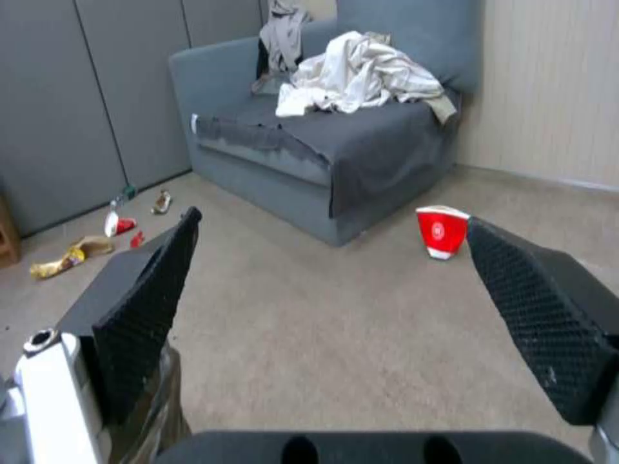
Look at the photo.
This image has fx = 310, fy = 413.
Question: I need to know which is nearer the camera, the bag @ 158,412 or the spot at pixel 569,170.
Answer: The bag @ 158,412.

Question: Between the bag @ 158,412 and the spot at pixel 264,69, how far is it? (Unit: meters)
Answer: Around 1.86 m.

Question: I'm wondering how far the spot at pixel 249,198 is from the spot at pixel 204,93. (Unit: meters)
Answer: Around 0.68 m.

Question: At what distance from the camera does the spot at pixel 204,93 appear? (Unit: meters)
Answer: Around 1.80 m.

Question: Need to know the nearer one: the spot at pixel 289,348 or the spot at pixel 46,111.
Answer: The spot at pixel 289,348.

